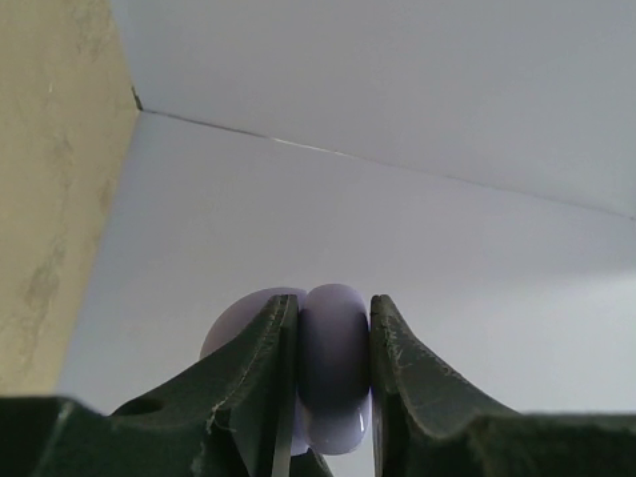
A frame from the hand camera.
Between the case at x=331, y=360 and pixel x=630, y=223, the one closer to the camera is the case at x=331, y=360.
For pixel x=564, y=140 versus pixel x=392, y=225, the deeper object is pixel x=392, y=225.
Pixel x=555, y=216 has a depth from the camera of 917 millimetres.
